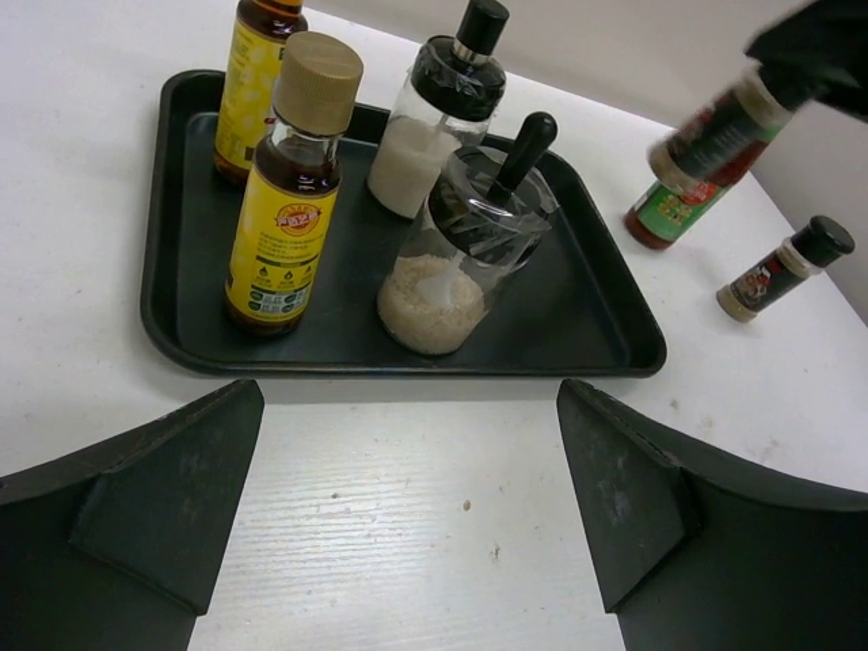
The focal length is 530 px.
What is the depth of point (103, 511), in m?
0.079
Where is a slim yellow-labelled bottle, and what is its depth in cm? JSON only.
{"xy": [290, 195], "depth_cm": 21.6}
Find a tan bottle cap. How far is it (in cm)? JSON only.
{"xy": [320, 71], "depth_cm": 17.9}
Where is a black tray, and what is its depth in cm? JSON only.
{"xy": [574, 315], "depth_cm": 40.1}
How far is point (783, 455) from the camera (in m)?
0.406
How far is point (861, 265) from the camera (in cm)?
65.9
